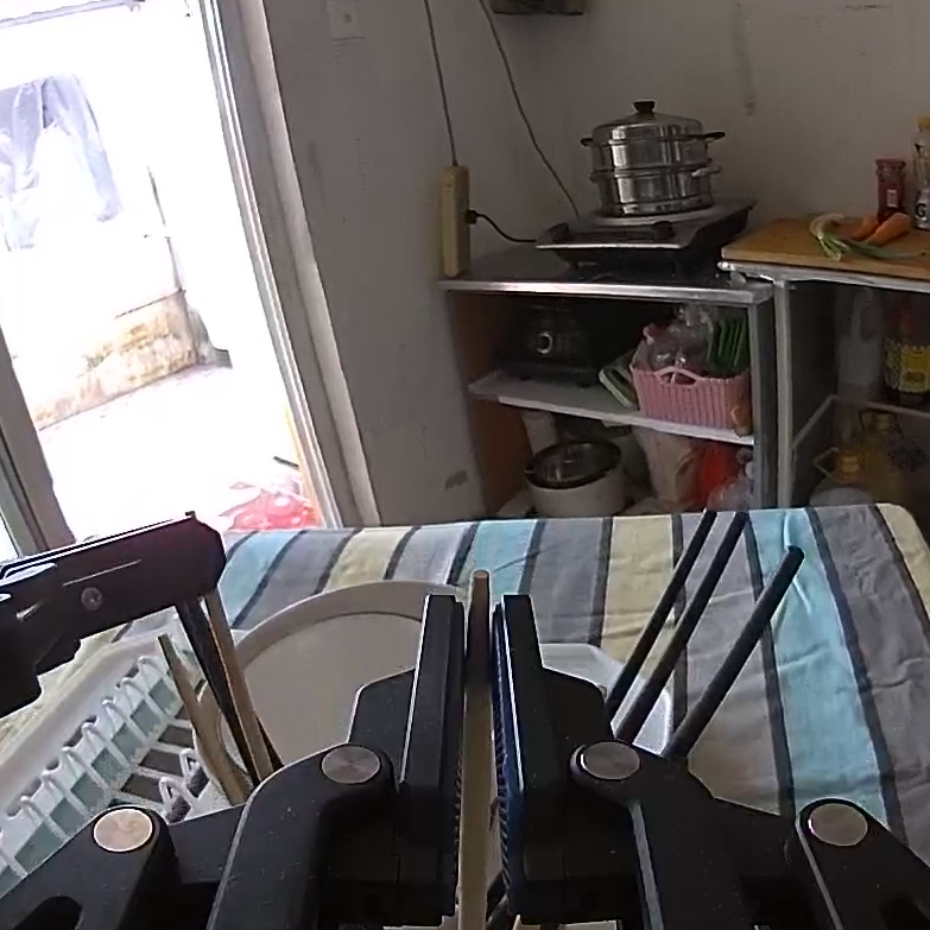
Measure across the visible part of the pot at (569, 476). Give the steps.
True size ≈ 22.4 cm
Edges: (526, 479), (624, 479)
Size in the image = 624 - 526 = 98 px
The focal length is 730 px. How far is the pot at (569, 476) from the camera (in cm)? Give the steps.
Distance from the camera = focal length × true size / size in the image = 730 × 22.4 / 98 = 166.9 cm
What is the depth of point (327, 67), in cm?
127.8
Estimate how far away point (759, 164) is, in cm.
143.3
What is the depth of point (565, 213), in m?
1.79
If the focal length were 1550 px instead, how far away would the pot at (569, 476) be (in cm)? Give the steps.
Distance from the camera = focal length × true size / size in the image = 1550 × 22.4 / 98 = 354.3 cm
